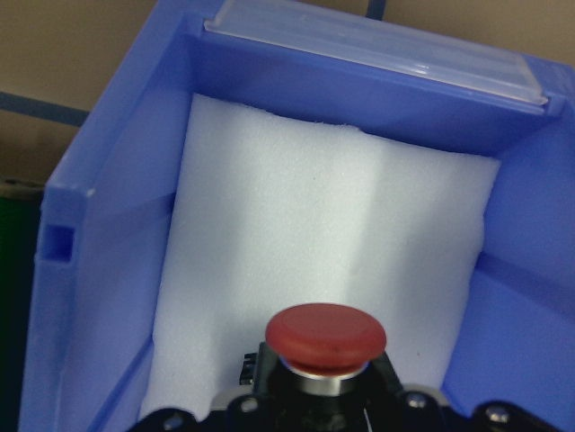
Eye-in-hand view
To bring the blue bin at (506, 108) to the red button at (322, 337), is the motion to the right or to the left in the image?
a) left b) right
a) left

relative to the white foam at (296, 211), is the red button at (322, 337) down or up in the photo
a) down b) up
a) down

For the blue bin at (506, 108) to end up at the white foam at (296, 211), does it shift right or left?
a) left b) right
a) left

